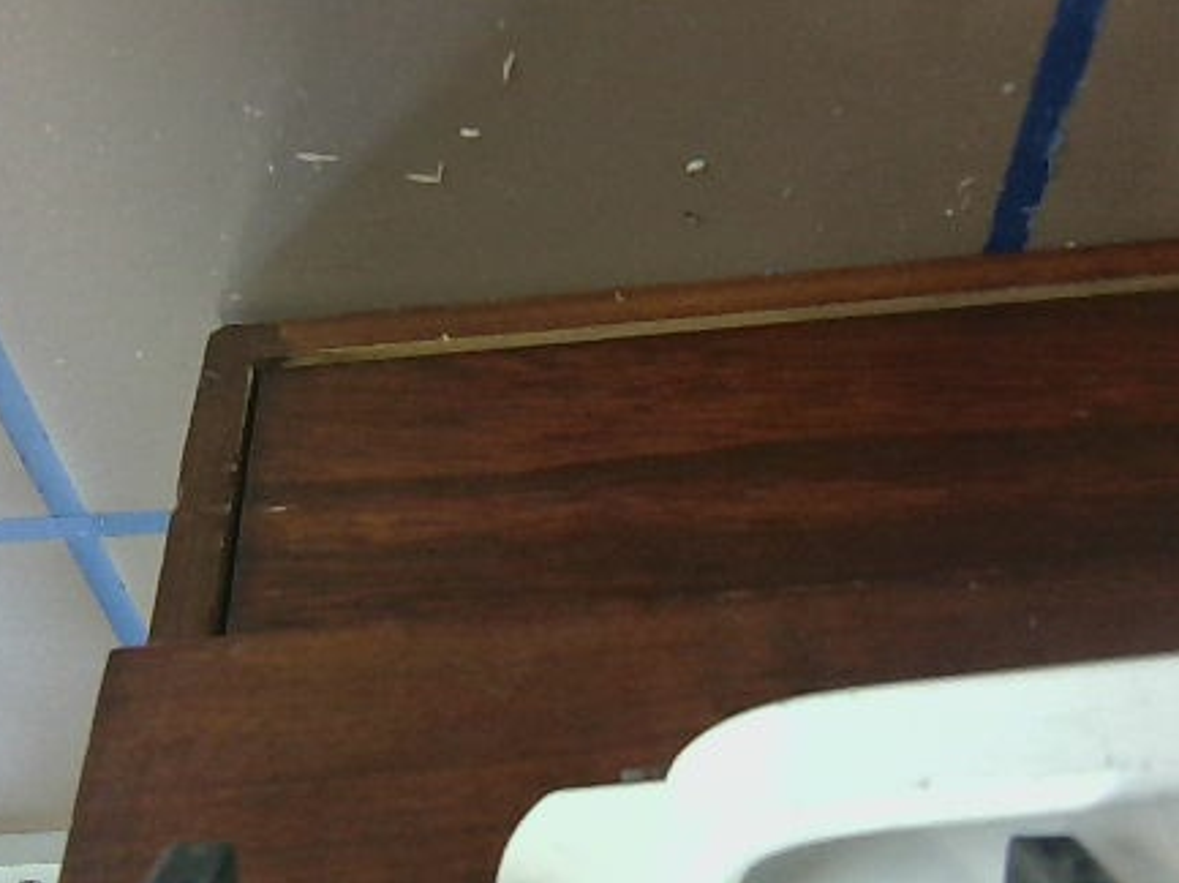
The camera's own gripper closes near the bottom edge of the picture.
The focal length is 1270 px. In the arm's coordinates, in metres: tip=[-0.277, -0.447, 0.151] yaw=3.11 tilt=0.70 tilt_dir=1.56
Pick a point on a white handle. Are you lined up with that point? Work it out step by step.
White handle: pixel (1027, 742)
Spot straight below the gripper: (616, 843)
Error right in the image ≈ 0.044 m
Error up in the image ≈ 0.023 m
Image right, in the arm's axes = (cos(yaw), sin(yaw)) = (cos(3.11), sin(3.11)) = (-1.000, 0.032)
Image up, in the arm's axes = (-sin(yaw), cos(yaw)) = (-0.032, -1.000)
Move = error right × image right + error up × image up = 0.044 × (-1.000, 0.032) + 0.023 × (-0.032, -1.000) = (-0.045, -0.022) m
Target = tip + move = (-0.277, -0.447) + (-0.045, -0.022) = (-0.322, -0.469) m
Distance to move = √((-0.045)² + (-0.022)²) = 0.050 m
Lined up (within 0.02 m)? 0.050 ≥ 0.02, so no
